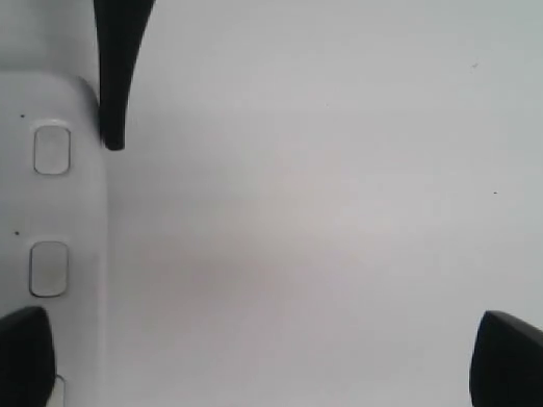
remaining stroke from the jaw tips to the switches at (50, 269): 5.2cm
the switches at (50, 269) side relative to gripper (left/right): left
